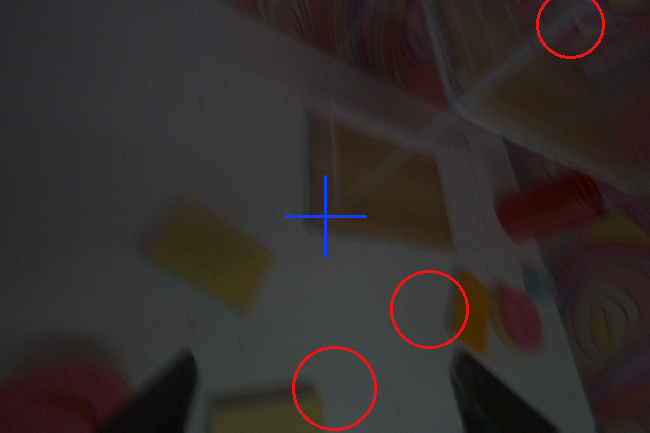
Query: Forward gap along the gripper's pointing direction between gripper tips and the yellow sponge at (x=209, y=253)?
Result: 170 mm
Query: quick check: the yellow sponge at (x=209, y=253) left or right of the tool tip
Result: left
